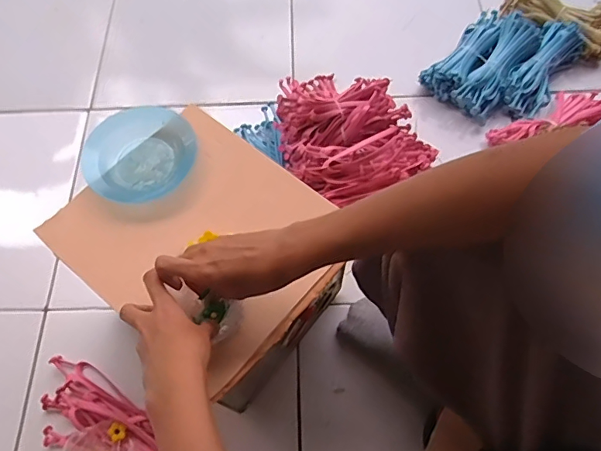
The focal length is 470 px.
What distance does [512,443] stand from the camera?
1.340ft

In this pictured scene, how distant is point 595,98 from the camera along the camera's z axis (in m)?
0.816

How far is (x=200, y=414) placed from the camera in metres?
0.308

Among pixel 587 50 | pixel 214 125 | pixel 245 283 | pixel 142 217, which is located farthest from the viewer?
pixel 587 50

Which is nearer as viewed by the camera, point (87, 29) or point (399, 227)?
point (399, 227)

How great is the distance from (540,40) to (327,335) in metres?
0.636

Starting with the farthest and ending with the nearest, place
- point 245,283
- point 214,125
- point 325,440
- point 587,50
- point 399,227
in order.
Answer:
1. point 587,50
2. point 325,440
3. point 214,125
4. point 245,283
5. point 399,227

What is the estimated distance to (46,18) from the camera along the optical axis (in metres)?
1.010

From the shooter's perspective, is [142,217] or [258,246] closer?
[258,246]

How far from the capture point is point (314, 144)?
752mm

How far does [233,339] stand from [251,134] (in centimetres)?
46.9

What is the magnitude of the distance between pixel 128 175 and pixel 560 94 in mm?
755

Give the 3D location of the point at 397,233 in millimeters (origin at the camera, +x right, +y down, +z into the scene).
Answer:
(69, 6, 336)

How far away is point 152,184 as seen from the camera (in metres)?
0.525

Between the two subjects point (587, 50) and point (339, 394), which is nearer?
point (339, 394)

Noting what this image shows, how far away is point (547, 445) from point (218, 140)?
43.8 centimetres

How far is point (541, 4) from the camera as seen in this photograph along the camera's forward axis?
0.899 metres

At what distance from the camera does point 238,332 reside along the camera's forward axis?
45.2cm

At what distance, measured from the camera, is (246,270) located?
0.391 m

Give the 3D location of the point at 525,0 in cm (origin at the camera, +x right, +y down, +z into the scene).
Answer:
(42.5, -42.6, 90.4)

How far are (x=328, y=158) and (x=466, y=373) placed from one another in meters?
0.395

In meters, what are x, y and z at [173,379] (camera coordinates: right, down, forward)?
(-0.090, 0.109, 0.326)

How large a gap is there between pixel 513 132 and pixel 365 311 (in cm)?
39.9
